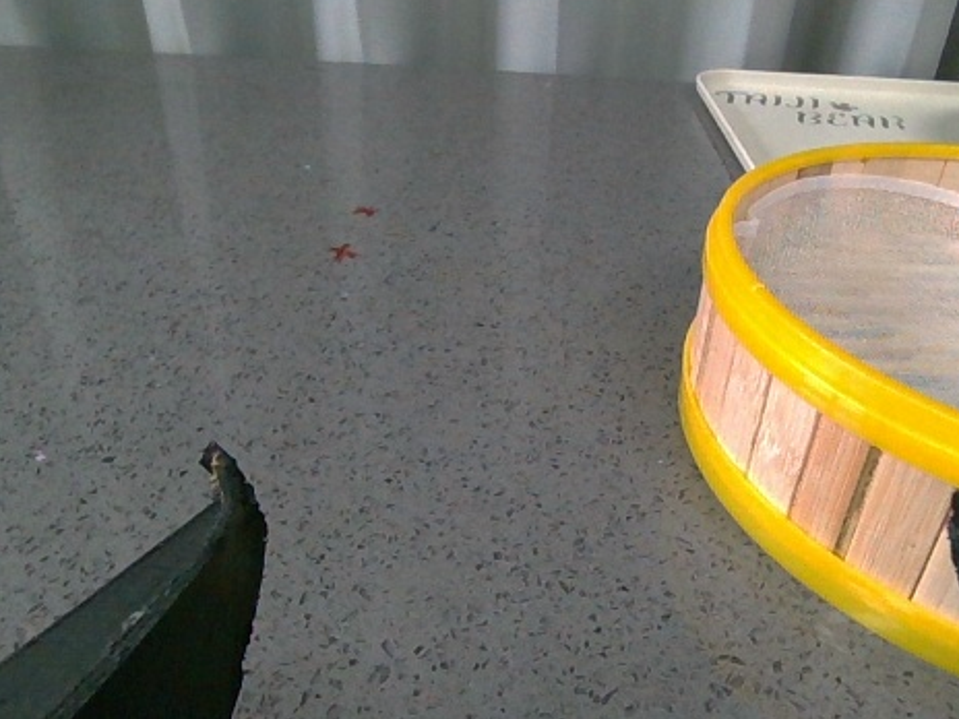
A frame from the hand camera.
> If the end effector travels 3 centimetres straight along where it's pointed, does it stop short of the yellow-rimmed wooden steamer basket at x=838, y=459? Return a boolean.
true
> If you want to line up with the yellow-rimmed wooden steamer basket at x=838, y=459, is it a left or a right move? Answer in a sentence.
Compared with the jaws, the yellow-rimmed wooden steamer basket at x=838, y=459 is off to the right.
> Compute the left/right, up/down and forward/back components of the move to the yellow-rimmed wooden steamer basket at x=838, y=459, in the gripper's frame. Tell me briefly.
You'd move 6.9 centimetres right, 6.3 centimetres down and 8.6 centimetres forward.
